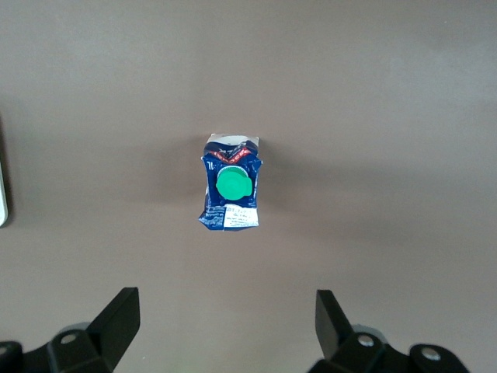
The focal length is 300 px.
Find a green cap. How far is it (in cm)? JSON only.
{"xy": [234, 184], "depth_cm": 29.2}
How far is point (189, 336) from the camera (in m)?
0.58
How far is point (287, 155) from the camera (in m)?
0.48
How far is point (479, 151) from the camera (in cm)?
48.1
